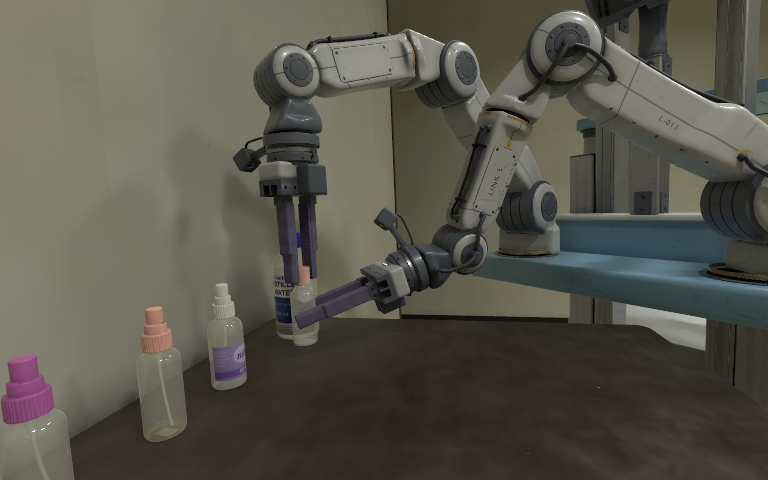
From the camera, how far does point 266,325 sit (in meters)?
0.636

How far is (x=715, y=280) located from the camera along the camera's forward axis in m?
0.485

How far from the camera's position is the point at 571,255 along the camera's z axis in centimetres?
74.9

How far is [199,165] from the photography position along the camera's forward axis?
0.516 m

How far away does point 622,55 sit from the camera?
468 millimetres

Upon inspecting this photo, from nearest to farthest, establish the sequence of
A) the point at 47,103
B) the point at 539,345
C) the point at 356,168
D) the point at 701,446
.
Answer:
the point at 701,446, the point at 47,103, the point at 539,345, the point at 356,168

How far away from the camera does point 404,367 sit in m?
0.447

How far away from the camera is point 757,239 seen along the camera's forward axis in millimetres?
468

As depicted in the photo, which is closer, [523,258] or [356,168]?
[523,258]

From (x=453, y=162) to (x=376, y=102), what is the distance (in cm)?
134.6

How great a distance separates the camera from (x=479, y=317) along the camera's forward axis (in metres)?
2.836

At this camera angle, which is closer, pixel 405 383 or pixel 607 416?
pixel 607 416

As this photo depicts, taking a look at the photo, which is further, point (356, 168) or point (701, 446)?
point (356, 168)

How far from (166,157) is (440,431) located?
0.438m

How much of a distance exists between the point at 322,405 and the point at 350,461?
0.297 feet

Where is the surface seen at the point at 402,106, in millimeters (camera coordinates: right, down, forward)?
(140, -1012, 2816)

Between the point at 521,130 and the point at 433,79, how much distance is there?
0.169 meters

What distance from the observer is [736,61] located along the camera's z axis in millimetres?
607

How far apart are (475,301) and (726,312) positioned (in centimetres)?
242.2

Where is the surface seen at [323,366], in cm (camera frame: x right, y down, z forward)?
(-7.5, 15.7, 46.0)

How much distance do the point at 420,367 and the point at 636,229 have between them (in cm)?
53.3

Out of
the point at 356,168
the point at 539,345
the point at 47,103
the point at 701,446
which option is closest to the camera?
the point at 701,446

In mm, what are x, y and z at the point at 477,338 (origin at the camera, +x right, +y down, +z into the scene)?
(134, 141, 531)
